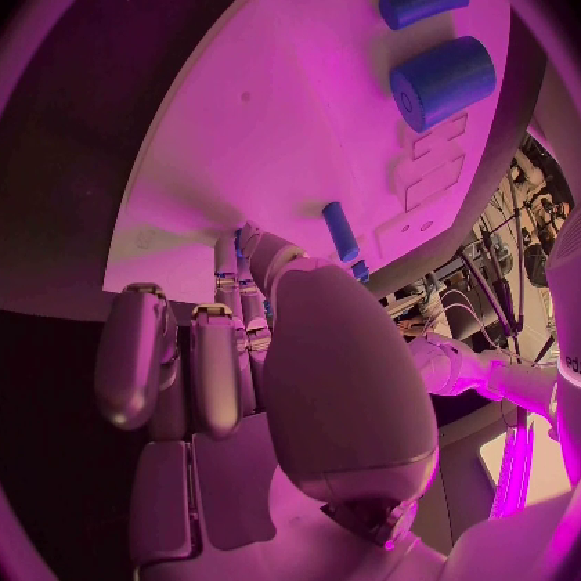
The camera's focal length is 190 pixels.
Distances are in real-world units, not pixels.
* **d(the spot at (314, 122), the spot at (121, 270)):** 19.7 cm.
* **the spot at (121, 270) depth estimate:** 13.9 cm.
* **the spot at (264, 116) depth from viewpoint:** 8.2 cm.
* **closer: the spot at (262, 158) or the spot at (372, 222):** The spot at (262, 158).
